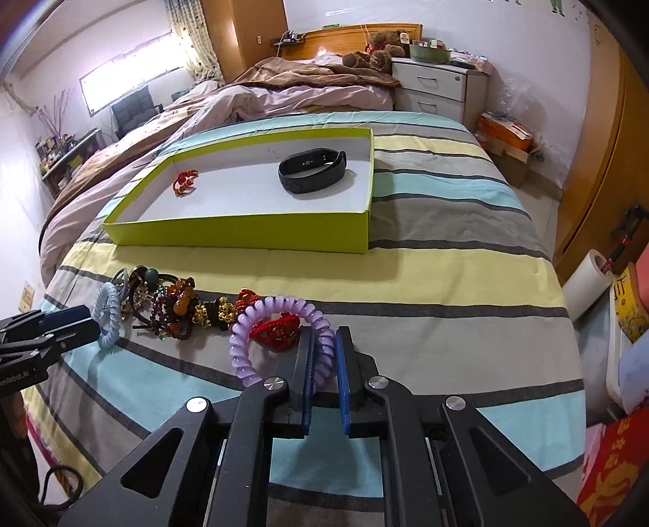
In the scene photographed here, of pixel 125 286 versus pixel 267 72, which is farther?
pixel 267 72

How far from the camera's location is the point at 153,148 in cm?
66.9

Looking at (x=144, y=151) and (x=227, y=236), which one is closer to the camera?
(x=227, y=236)

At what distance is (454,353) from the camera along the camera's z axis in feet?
0.368

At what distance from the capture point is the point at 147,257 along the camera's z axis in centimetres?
19.2

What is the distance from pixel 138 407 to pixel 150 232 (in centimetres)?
14.6

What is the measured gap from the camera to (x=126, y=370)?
12.2 centimetres

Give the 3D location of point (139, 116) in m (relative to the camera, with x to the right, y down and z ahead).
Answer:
(-1.844, -1.573, 1.632)

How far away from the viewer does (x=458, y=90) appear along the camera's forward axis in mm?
763

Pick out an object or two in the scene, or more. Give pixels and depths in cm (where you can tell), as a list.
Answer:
- paper roll (588, 284)
- red knotted ornament (276, 333): 12.3 cm
- purple coil hair tie (280, 308)

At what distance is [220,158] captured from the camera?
0.277m

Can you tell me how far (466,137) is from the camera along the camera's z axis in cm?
27.7

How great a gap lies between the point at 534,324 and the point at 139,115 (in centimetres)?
297.7

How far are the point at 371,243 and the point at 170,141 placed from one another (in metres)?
0.744

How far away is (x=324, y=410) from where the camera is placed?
0.104 m

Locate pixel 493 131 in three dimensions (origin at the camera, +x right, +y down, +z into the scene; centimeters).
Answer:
(89.0, -73.4, 91.4)

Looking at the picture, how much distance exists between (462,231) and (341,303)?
0.347 ft

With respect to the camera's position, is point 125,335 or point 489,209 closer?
point 125,335
